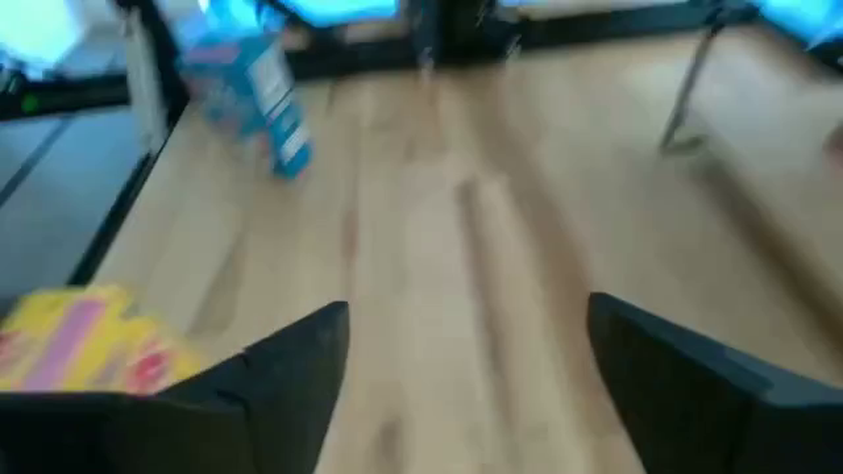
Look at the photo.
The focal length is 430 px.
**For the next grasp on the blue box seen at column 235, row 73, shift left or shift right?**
That's left.

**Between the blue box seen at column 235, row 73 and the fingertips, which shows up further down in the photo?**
The fingertips are further down in the photo.

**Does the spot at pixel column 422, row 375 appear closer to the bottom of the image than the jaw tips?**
Yes.

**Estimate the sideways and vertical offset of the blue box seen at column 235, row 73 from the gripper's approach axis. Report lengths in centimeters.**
It's 16.6 cm to the left and 6.0 cm up.

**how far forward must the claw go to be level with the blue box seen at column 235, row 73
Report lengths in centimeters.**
It's 27.0 cm.

